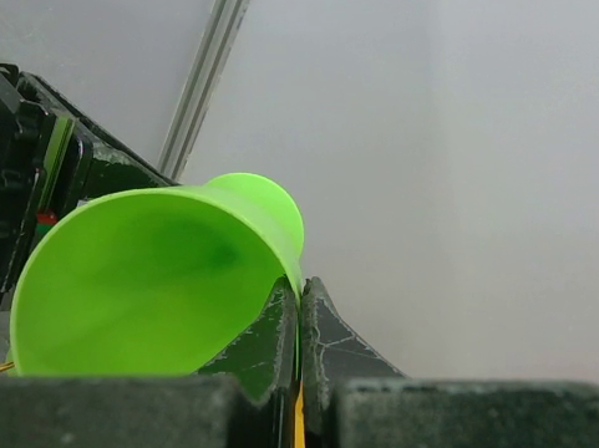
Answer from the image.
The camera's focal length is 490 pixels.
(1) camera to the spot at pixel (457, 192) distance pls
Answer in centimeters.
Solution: It's 53.7 cm away.
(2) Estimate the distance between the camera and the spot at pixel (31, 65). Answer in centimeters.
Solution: Roughly 57.1 cm.
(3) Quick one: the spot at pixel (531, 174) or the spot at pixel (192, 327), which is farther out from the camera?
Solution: the spot at pixel (531, 174)
